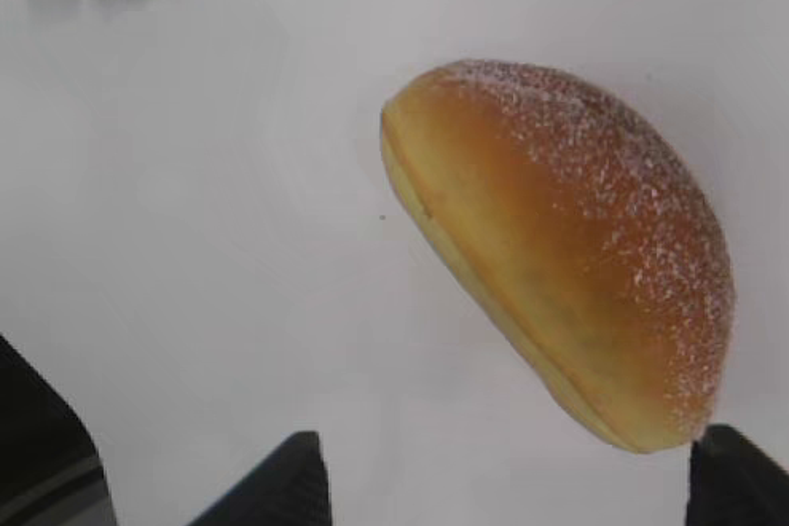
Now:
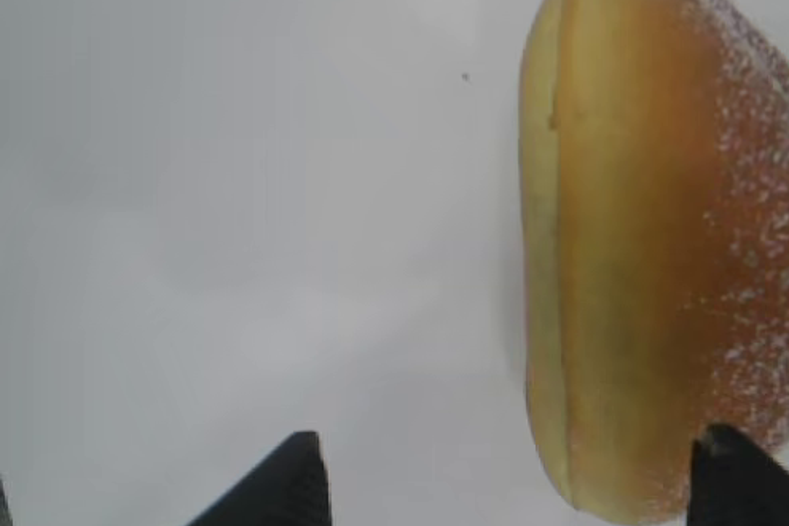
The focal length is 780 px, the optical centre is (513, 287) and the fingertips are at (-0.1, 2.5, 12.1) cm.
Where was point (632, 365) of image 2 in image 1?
[585, 329]
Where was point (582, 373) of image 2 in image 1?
[564, 356]
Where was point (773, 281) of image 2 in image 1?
[628, 215]
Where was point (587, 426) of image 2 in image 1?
[595, 389]
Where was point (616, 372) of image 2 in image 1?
[580, 340]
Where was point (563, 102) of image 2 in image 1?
[425, 196]
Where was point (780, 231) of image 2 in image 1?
[605, 184]
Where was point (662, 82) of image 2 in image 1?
[472, 145]
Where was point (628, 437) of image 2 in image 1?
[623, 381]
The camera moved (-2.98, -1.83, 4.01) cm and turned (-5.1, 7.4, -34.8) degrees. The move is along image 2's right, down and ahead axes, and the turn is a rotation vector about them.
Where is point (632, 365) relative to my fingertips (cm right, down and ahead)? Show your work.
Match in image 1: (585, 329)
Lens distortion: small
With the camera's turn undone = (585, 329) rotated by (5.1, -7.4, 34.8) degrees = (474, 267)
Parallax in x = 474 − 632 = -158 px
Pixels from centre = 474 − 513 = -39 px
Depth = (focal length × move right − pixels from centre × move ahead) / parallax = (780 × (-2.98) − (-39) × 4.01) / (-158) = (-2324.4 − (-156.39)) / (-158) = -2168.01 / (-158) = 13.7 cm
Right of the camera = (x − centre x) × depth / focal length = (632 − 513) × 13.7 / 780 = 2.1 cm
Down from the camera = (y − centre y) × depth / focal length = (365 − 287) × 13.7 / 780 = 1.4 cm
Offset = (right, down, depth) − fingertips = (2.1, 1.4, 13.7) − (-0.1, 2.5, 12.1) = (2.2, -1.1, 1.6) cm
Would closing now pinch that exact spot? no
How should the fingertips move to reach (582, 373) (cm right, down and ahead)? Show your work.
Match in image 1: (564, 356)
Lens distortion: small
With the camera's turn undone = (564, 356) rotated by (5.1, -7.4, 34.8) degrees = (441, 278)
Parallax in x = 441 − 582 = -141 px
Pixels from centre = 441 − 513 = -72 px
Depth = (focal length × move right − pixels from centre × move ahead) / parallax = (780 × (-2.98) − (-72) × 4.01) / (-141) = (-2324.4 − (-288.72)) / (-141) = -2035.68 / (-141) = 14.4 cm
Right of the camera = (x − centre x) × depth / focal length = (582 − 513) × 14.4 / 780 = 1.3 cm
Down from the camera = (y − centre y) × depth / focal length = (373 − 287) × 14.4 / 780 = 1.6 cm
Offset = (right, down, depth) − fingertips = (1.3, 1.6, 14.4) − (-0.1, 2.5, 12.1) = (1.4, -0.9, 2.3) cm
Would closing now pinch that exact spot? no
